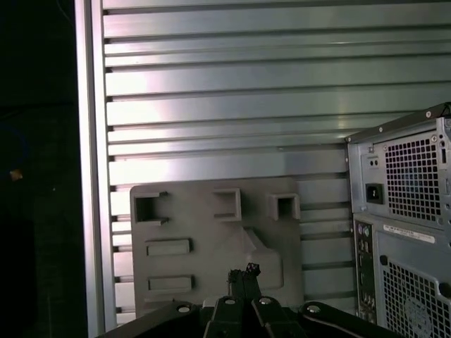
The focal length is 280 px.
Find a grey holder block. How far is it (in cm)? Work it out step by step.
Position in the image: (282, 204)
Edges: (267, 207), (298, 206)
Size in pixels = √((298 − 267)² + (207 − 206)²) = 31 px
True size ≈ 3.8 cm
Depth = focal length × true size ÷ size in pixels = 280 × 3.8 ÷ 31 = 34.3 cm
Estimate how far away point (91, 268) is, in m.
0.362
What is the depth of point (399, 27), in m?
0.382
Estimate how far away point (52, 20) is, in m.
1.173
